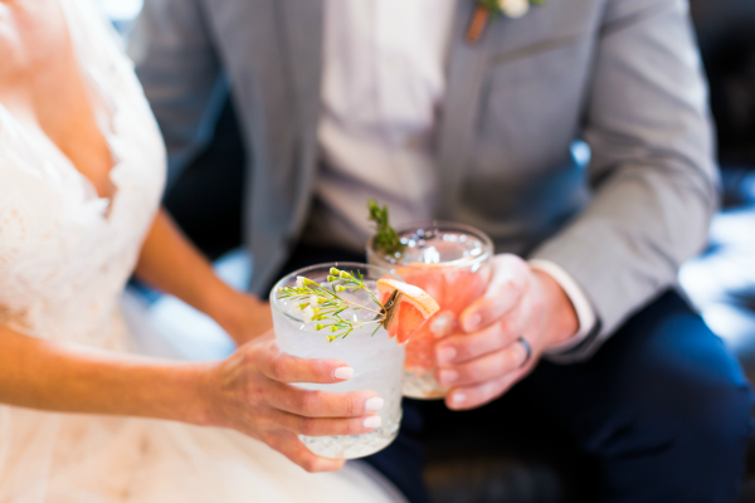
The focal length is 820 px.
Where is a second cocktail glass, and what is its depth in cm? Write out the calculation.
Pixel: (444, 282)
Opposite edges: (422, 397), (446, 221)
Size in pixels = √((446 - 422)² + (397 - 221)²) = 178 px
Physical size ≈ 11.5 cm
Depth = focal length × physical size / size in pixels = 820 × 11.5 / 178 = 53.0 cm
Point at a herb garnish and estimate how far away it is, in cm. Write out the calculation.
Pixel: (384, 230)
Opposite edges: (371, 199), (394, 255)
Size in pixels = √((394 - 371)² + (255 - 199)²) = 61 px
Physical size ≈ 3.9 cm
Depth = focal length × physical size / size in pixels = 820 × 3.9 / 61 = 52.4 cm
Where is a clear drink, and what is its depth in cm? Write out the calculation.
Pixel: (349, 348)
Opposite edges: (313, 265), (379, 449)
Size in pixels = √((379 - 313)² + (449 - 265)²) = 195 px
Physical size ≈ 10.9 cm
Depth = focal length × physical size / size in pixels = 820 × 10.9 / 195 = 45.8 cm
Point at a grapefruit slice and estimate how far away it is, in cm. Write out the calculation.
Pixel: (407, 307)
Opposite edges: (394, 279), (417, 328)
Size in pixels = √((417 - 394)² + (328 - 279)²) = 54 px
Physical size ≈ 2.9 cm
Depth = focal length × physical size / size in pixels = 820 × 2.9 / 54 = 44.0 cm
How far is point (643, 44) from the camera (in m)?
0.75
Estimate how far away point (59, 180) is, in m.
0.53
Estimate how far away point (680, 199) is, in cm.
72.3
